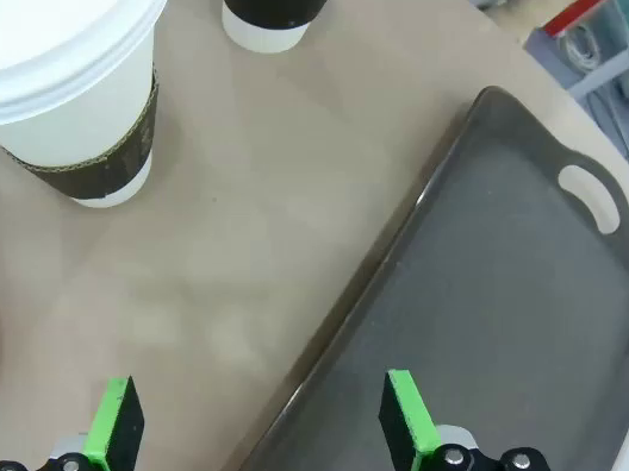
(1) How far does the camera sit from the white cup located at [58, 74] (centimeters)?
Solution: The white cup located at [58, 74] sits about 8.8 centimetres away.
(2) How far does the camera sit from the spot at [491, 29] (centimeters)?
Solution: The spot at [491, 29] sits about 35.1 centimetres away.
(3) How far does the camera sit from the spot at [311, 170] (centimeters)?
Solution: The spot at [311, 170] sits about 27.3 centimetres away.
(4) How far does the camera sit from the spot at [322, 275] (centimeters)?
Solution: The spot at [322, 275] sits about 26.2 centimetres away.
